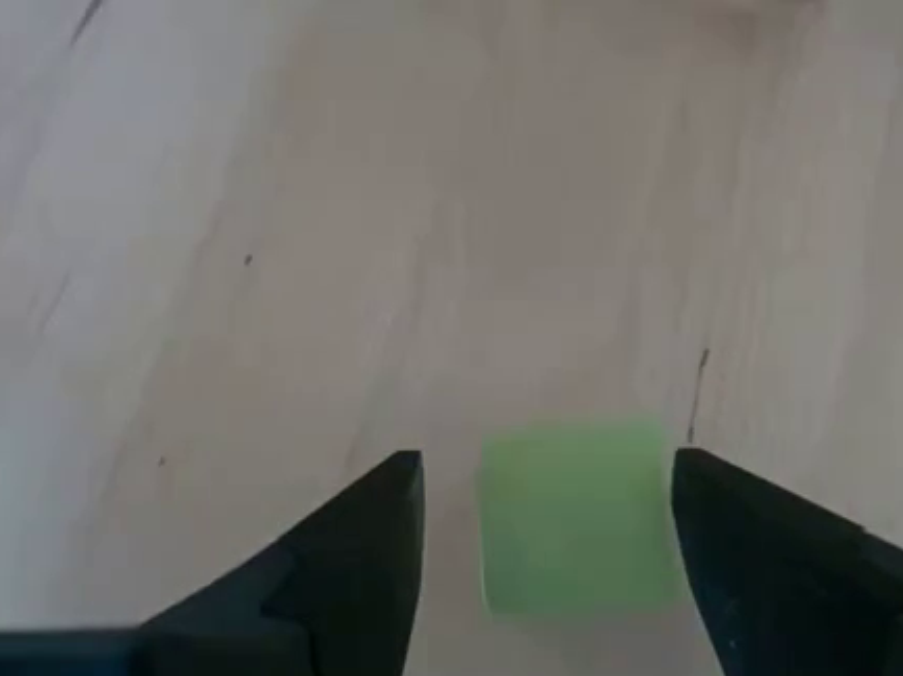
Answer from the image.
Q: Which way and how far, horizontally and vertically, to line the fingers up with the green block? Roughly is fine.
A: right by 1 centimeter; down by 2 centimeters
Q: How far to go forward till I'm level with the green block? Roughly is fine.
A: 1 centimeter
